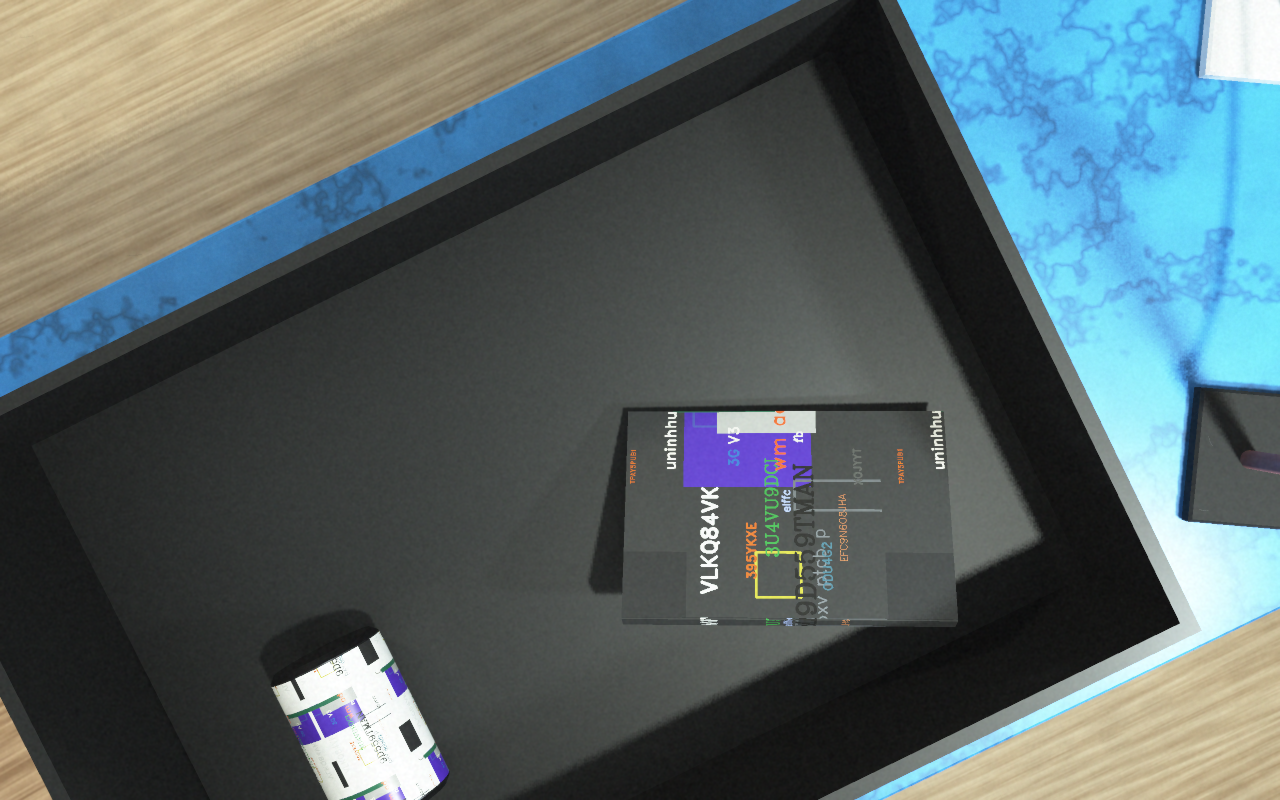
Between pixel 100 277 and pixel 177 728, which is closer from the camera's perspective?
pixel 177 728

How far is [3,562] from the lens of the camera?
0.837 metres

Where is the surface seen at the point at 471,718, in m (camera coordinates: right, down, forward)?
(-0.111, 0.210, 0.951)

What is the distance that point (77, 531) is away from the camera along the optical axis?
948mm

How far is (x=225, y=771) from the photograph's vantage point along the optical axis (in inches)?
37.49

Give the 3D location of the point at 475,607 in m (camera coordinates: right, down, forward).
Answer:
(-0.108, 0.136, 0.949)

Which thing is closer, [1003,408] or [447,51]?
[1003,408]

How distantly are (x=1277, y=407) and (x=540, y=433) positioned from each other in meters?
0.477

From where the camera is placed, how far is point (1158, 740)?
1.659m

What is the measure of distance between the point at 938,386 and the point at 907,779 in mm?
261

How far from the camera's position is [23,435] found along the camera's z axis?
886 mm

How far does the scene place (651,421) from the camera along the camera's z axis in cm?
92.9

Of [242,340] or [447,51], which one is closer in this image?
[242,340]

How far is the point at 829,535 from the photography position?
88.9 centimetres

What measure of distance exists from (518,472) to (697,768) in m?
0.227

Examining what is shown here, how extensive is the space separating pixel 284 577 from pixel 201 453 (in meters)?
0.098

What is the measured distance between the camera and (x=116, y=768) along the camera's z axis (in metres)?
0.850
